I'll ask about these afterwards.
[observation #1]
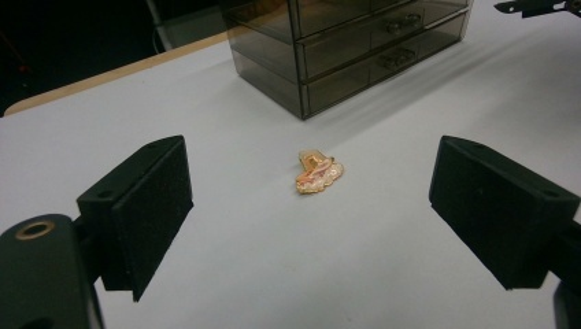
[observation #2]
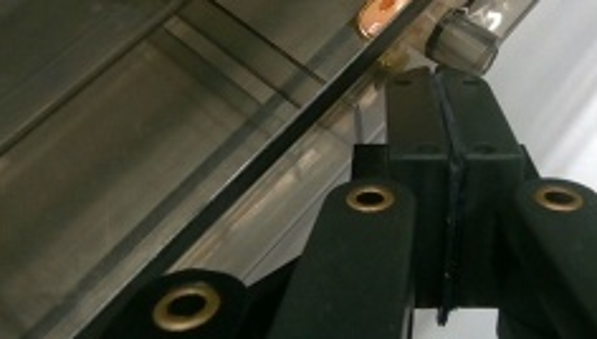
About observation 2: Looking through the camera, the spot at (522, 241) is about 6.9cm away.
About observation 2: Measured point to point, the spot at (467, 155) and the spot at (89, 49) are 5.5cm apart.
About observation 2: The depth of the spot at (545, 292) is 6.3cm.
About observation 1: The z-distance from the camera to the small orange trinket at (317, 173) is 21.2cm.
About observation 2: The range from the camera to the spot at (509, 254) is 7.7cm.
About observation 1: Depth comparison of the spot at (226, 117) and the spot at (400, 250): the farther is the spot at (226, 117).
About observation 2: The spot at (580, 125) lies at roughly 14.4cm from the camera.
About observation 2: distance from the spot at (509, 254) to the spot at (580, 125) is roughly 8.7cm
